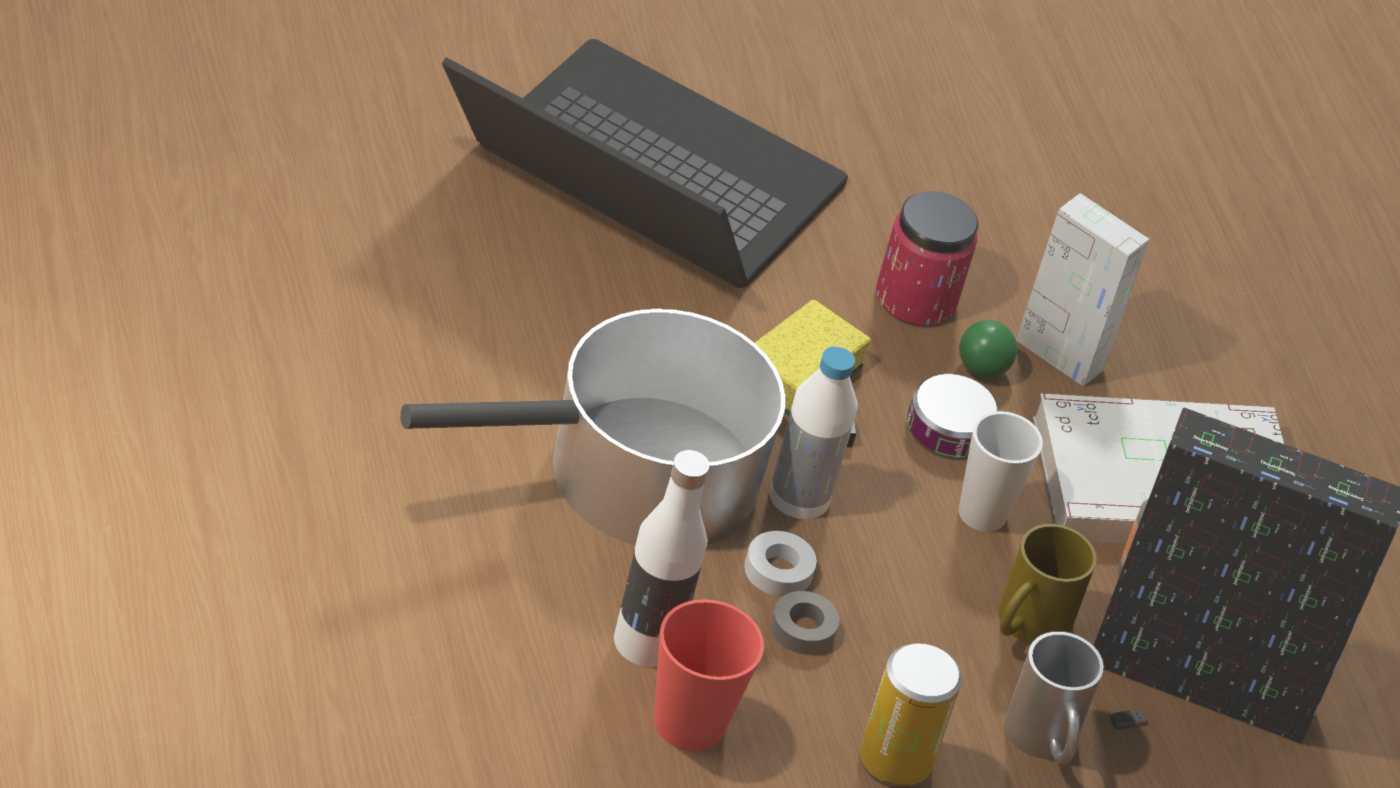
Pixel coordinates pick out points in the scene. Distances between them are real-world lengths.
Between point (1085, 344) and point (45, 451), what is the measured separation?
3.301ft

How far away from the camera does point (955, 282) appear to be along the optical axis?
145.30 inches

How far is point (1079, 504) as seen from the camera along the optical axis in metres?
3.541

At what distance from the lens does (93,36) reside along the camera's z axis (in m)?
3.815

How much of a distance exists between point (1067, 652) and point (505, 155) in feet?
2.697

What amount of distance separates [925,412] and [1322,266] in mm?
547

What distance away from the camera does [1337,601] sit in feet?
10.809

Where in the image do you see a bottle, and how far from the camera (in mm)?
(664, 562), 3254 mm

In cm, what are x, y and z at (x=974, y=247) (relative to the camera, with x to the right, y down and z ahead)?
(26.7, -14.3, 368.0)

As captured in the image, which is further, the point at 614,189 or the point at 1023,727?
the point at 614,189

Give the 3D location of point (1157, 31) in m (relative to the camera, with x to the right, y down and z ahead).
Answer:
(0.500, -0.396, 4.128)

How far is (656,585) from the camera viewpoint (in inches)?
128.94

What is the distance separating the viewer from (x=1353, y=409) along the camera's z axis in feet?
12.303

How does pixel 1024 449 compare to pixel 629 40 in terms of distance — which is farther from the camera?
pixel 629 40

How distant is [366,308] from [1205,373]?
834 millimetres

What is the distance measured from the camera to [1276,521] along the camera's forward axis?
3259 millimetres

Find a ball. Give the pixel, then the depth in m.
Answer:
(988, 348), 3.649 m

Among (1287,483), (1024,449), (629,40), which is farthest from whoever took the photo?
(629,40)

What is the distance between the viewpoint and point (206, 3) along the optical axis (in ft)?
12.736
